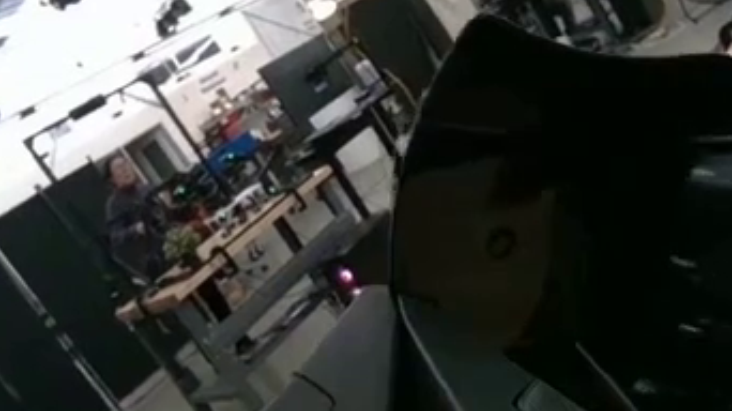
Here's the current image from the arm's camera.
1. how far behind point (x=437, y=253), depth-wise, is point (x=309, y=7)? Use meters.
5.00 meters
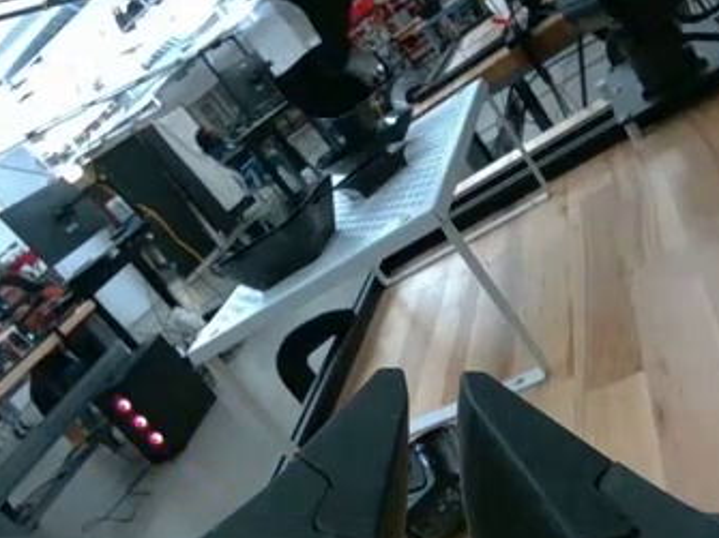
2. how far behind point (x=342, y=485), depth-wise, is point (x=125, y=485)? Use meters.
3.52 meters
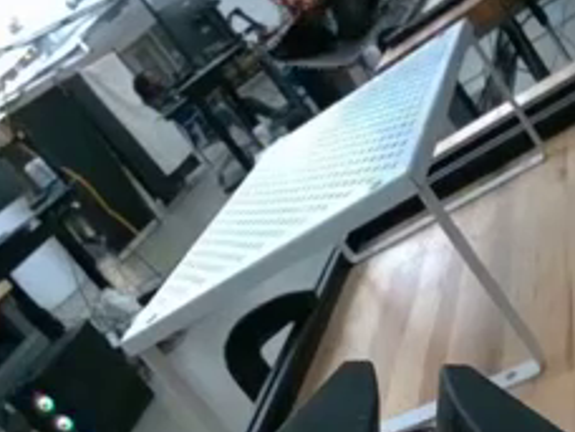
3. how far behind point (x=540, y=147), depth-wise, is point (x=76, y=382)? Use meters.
2.78 meters
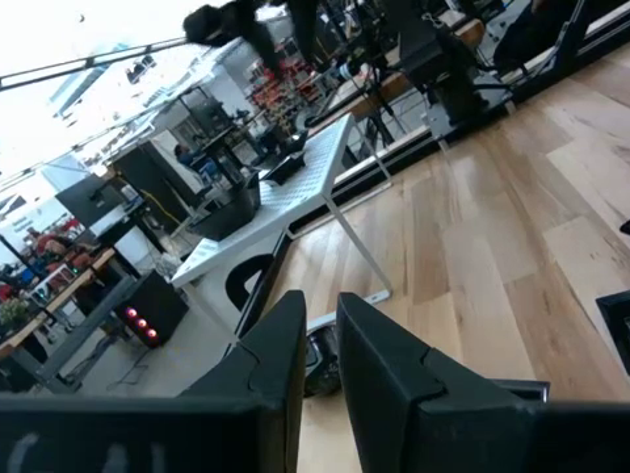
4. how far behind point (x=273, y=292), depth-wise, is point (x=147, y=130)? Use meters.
3.92 meters
